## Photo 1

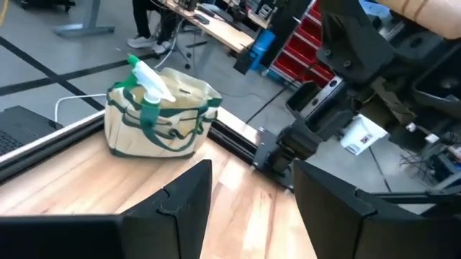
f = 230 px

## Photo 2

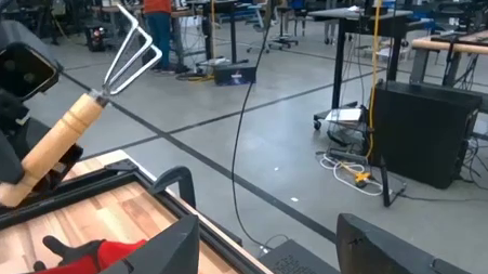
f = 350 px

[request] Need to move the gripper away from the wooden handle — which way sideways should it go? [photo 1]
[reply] left
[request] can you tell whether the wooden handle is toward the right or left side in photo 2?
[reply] left
